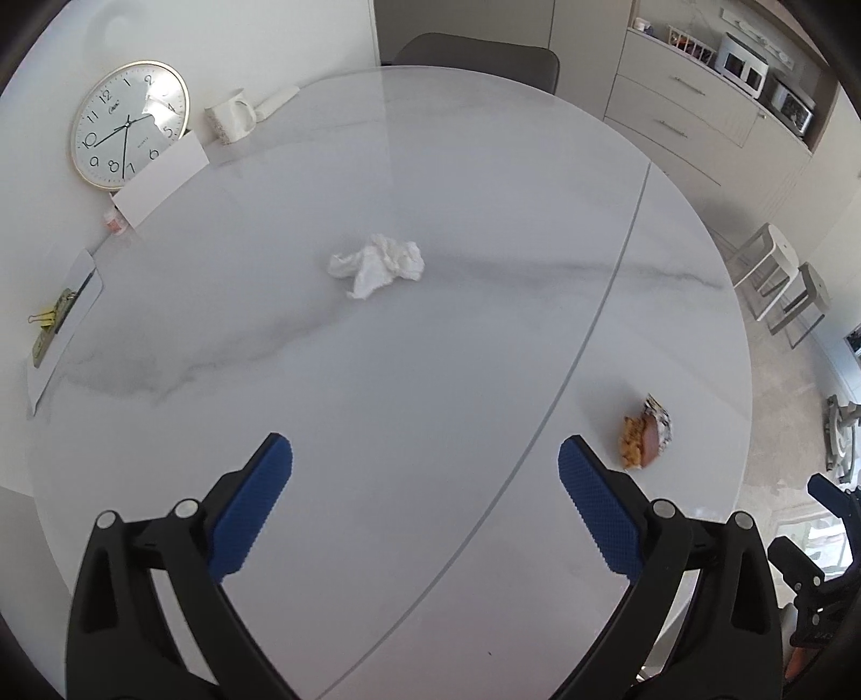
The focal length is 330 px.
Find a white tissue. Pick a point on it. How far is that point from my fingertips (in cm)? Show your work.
Where the fingertips would meet: pixel (423, 438), depth ≈ 13.1 cm
White tissue: pixel (387, 258), depth ≈ 29.0 cm
Ahead = object depth - fingertip depth = 29.0 - 13.1 = 15.9 cm
Right of the fingertips ≈ -3.3 cm
Down from the fingertips ≈ -11.9 cm
Total distance = √(ahead² + right² + down²) = √(15.9² + (-3.3)² + (-11.9)²) = 20.1 cm
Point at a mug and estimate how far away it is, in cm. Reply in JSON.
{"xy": [234, 120], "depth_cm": 44.4}
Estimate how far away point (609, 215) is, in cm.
34.9
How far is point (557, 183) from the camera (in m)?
0.38
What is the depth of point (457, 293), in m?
0.30
